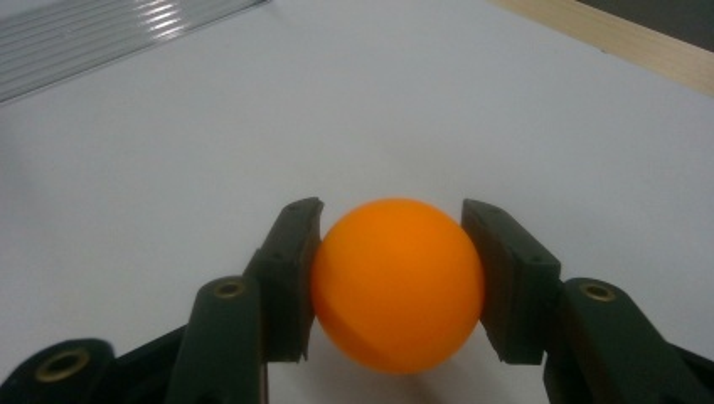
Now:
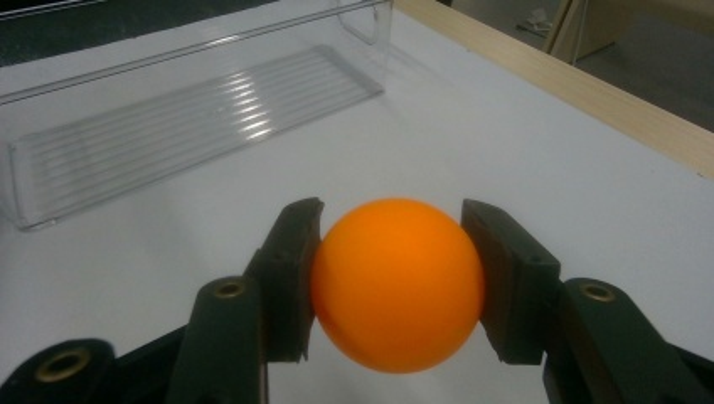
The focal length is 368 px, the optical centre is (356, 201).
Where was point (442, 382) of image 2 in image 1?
hidden
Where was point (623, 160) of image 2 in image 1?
[528, 44]
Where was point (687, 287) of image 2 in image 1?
[583, 155]
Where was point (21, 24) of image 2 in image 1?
out of view
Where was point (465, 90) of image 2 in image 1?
out of view
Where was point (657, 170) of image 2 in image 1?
[562, 51]
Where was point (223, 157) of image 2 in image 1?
[77, 78]
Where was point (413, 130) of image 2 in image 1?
[302, 34]
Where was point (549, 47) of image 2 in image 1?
out of view
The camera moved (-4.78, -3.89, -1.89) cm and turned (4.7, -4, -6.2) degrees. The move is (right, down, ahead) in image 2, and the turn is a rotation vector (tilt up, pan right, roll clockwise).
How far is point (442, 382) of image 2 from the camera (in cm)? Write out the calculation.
Same point in image 1: hidden, so can't triangulate
Estimated depth ≈ 15.4 cm
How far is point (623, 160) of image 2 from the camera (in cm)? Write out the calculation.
Same point in image 1: (528, 44)
Lens distortion: small
Without the rotation = (528, 44) rotated by (-4.7, 4, 6.2) degrees = (569, 94)
Shift in y = 94 - 160 = -66 px
Pixels from centre = 94 - 201 = -107 px
Depth = (focal length · move down - pixels from centre · move ahead) / shift = (368 · (-3.89) - (-107) · (-1.89)) / (-66) = (-1431.52 - 202.23) / (-66) = -1633.75 / (-66) = 24.8 cm
